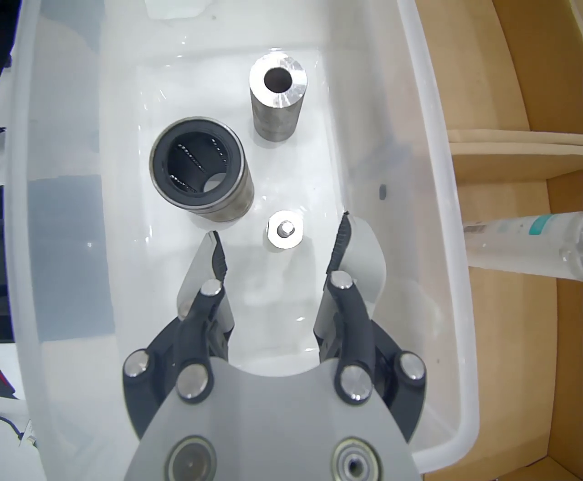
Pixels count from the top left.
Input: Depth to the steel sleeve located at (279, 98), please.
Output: 0.139m.
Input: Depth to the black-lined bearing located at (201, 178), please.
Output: 0.173m.
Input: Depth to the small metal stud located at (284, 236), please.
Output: 0.140m.
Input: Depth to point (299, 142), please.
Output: 0.191m.
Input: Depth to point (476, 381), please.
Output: 0.088m.
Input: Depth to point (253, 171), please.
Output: 0.188m.
